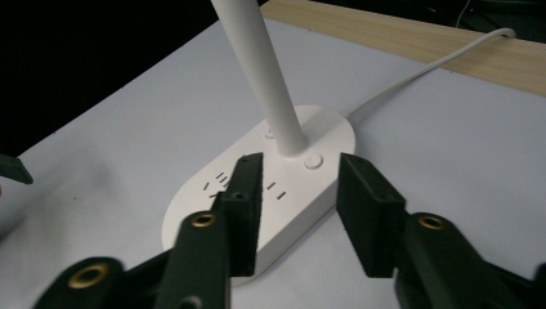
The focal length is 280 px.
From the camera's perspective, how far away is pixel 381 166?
0.23 meters

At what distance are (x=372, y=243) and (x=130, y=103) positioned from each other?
44.3 centimetres

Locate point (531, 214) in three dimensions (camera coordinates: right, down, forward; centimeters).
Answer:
(16.4, 3.8, 17.7)

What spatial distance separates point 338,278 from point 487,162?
13.9cm

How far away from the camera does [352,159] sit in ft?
0.33

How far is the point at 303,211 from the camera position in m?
0.20

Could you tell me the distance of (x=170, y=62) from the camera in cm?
47.7

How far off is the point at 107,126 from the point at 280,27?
29.9 cm

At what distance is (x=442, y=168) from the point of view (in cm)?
21.4

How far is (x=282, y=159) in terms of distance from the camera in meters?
0.23

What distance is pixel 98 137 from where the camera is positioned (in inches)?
15.77

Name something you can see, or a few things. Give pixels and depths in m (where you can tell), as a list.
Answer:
- wooden strip (412, 39): 0.326 m
- round button (313, 160): 0.217 m
- white cable (417, 74)

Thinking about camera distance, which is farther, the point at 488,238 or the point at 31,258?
the point at 31,258

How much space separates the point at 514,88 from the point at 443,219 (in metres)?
0.24

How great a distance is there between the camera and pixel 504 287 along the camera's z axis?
5.0 centimetres

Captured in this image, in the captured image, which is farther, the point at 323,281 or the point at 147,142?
the point at 147,142

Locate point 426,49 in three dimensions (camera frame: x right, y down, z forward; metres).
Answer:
(0.170, -0.115, 0.306)

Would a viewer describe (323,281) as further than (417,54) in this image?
No
